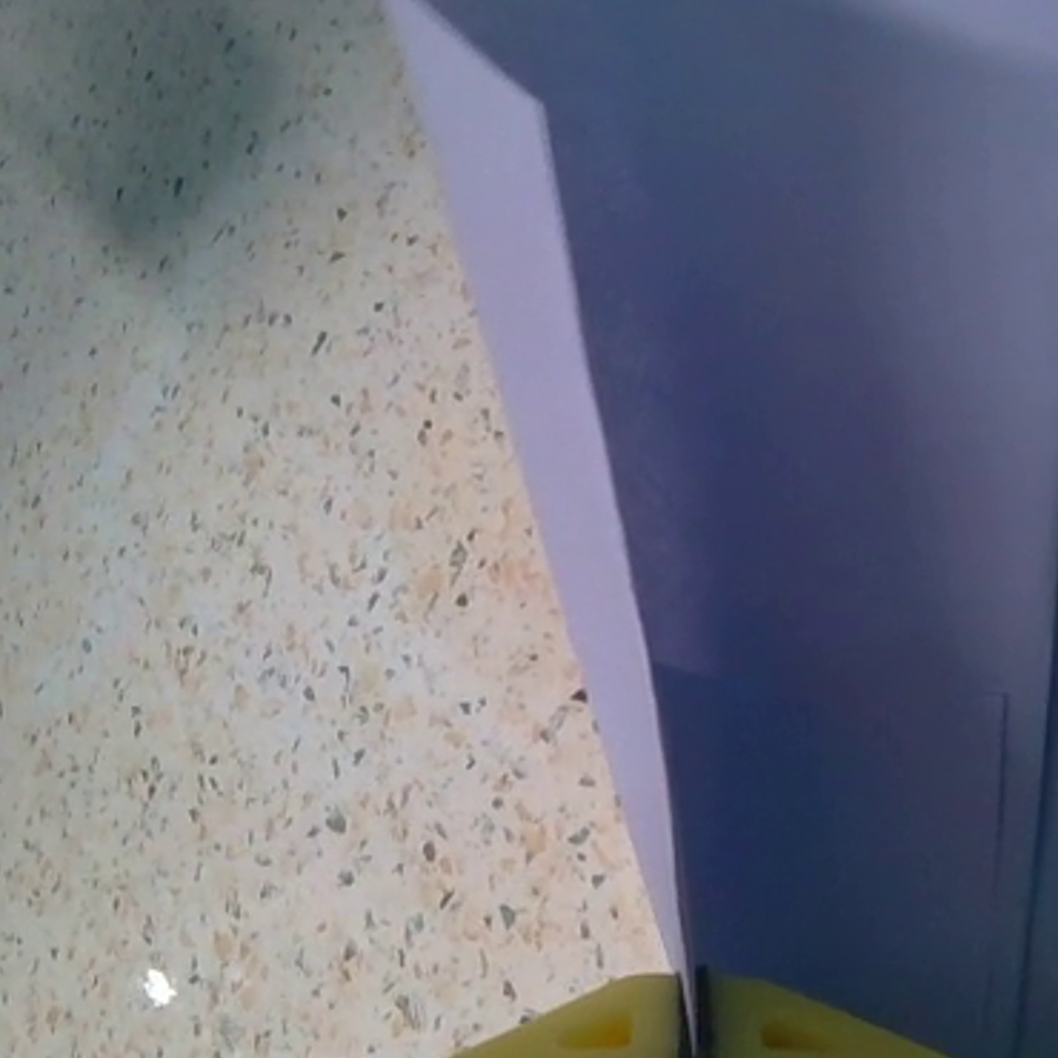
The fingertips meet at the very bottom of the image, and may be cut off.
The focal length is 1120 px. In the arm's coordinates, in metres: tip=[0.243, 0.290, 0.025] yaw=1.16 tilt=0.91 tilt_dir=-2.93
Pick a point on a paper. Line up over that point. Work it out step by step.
Paper: pixel (767, 170)
Where the gripper would land: (810, 1021)
Error right in the picture: about 0.000 m
Error up in the picture: about 0.090 m
Picture right, in the arm's axes = (cos(yaw), sin(yaw)) = (cos(1.16), sin(1.16)) = (0.399, 0.917)
Picture up, in the arm's axes = (-sin(yaw), cos(yaw)) = (-0.917, 0.399)
Move = error right * picture right + error up * picture up = 0.000 * (0.399, 0.917) + 0.090 * (-0.917, 0.399) = (-0.083, 0.036) m
New position = tip + move = (0.243, 0.290) + (-0.083, 0.036) = (0.160, 0.326) m
Length of the move = sqrt((-0.083)^2 + 0.036^2) = 0.090 m
Lined up before the move (within 0.02 m)? 0.090 >= 0.02, so no
